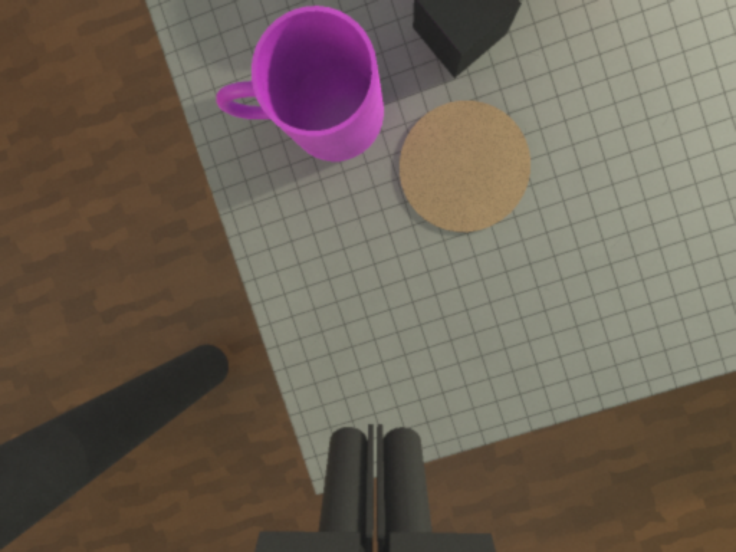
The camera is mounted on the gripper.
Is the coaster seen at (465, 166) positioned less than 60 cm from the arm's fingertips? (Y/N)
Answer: Y
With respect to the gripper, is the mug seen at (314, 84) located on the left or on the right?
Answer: For the mug seen at (314, 84), it's left.
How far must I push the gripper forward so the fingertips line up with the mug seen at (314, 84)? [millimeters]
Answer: About 315 mm, forward only.
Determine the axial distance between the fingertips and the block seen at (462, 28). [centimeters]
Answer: Approximately 27.0 cm.
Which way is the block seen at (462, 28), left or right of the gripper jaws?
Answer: I'd say right.
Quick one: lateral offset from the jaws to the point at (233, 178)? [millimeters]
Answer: 117 mm to the left, approximately.
